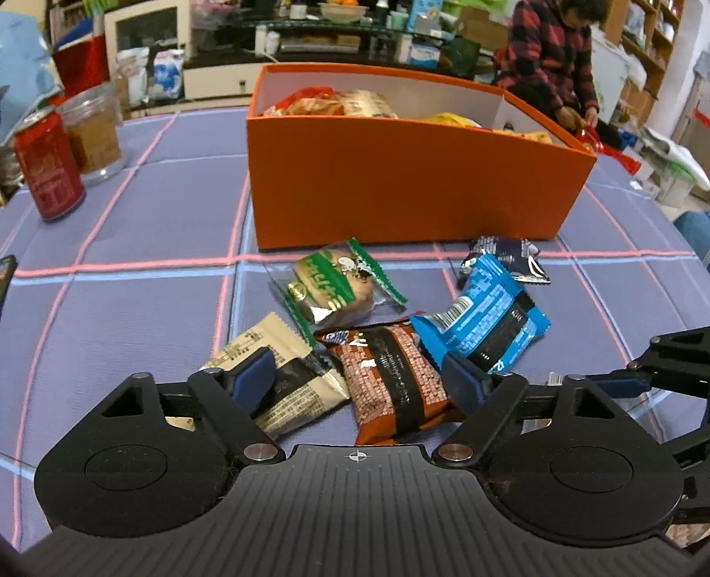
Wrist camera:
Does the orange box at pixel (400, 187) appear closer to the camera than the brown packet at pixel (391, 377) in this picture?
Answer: no
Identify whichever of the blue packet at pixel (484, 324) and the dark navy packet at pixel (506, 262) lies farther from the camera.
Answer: the dark navy packet
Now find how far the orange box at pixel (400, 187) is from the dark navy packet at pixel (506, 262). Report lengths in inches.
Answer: 3.7 in
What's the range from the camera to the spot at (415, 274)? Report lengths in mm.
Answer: 246 mm
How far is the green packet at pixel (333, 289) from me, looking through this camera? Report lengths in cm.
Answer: 19.8 cm
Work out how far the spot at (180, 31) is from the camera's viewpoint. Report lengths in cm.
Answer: 104.2 cm
